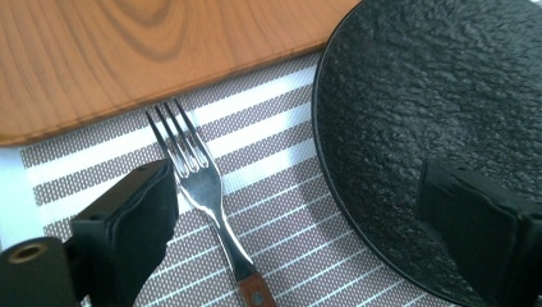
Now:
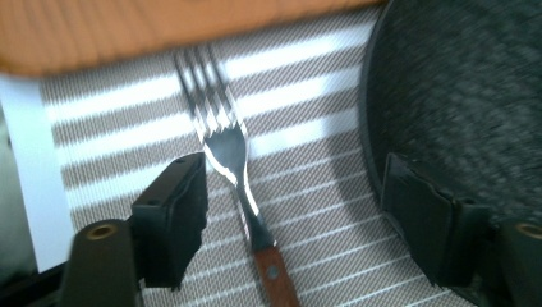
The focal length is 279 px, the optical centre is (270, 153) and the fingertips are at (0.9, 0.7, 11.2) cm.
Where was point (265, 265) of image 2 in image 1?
[250, 292]
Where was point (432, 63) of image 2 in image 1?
[372, 92]
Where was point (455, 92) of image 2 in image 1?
[395, 114]
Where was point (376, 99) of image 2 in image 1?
[328, 127]
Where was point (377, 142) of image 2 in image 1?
[335, 164]
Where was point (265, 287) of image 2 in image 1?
out of view
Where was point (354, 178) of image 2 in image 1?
[322, 200]
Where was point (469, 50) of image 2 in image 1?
[399, 79]
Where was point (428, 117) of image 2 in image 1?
[377, 136]
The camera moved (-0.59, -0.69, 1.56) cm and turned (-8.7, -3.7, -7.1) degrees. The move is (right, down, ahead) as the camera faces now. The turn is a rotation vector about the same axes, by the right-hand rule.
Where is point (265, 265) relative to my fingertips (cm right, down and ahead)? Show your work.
Same point in image 1: (250, 292)
Lens distortion: small
With the camera's turn undone = (250, 292) rotated by (8.7, 3.7, 7.1) degrees = (255, 240)
Disparity in y = 240 - 265 = -25 px
Pixels from centre = 240 - 153 = 87 px
Depth = (focal length × move down - pixels from centre × move ahead) / disparity = (279 × (-0.69) - 87 × 1.56) / (-25) = (-192.51 - 135.72) / (-25) = -328.23 / (-25) = 13.1 cm
Right of the camera = (x - centre x) × depth / focal length = (265 - 270) × 13.1 / 279 = -0.2 cm
Down from the camera = (y - centre y) × depth / focal length = (265 - 153) × 13.1 / 279 = 5.3 cm
From the fingertips = (right, down, depth) - fingertips = (-0.2, 5.3, 13.1) - (0.9, 0.7, 11.2) = (-1.1, 4.6, 1.9) cm
Would the fingertips close on that exact spot? no
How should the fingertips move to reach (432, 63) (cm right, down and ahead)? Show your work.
Same point in image 1: (372, 92)
Lens distortion: small
With the camera's turn undone = (372, 92) rotated by (8.7, 3.7, 7.1) degrees = (408, 59)
Disparity in x = 408 - 432 = -24 px
Pixels from centre = 408 - 270 = 138 px
Depth = (focal length × move right - pixels from centre × move ahead) / disparity = (279 × (-0.59) - 138 × 1.56) / (-24) = (-164.61 - 215.28) / (-24) = -379.89 / (-24) = 15.8 cm
Right of the camera ≈ 9.3 cm
Down from the camera ≈ -5.2 cm
From the fingertips = (right, down, depth) - fingertips = (9.3, -5.2, 15.8) - (0.9, 0.7, 11.2) = (8.4, -5.9, 4.6) cm
Would the fingertips close on that exact spot? no
